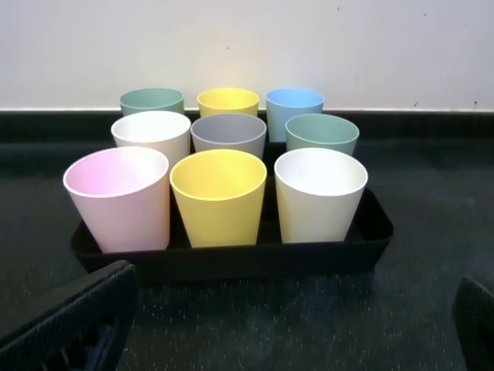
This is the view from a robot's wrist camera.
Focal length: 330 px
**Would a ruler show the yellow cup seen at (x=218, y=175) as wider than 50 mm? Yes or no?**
yes

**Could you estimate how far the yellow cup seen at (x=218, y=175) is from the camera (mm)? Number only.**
296

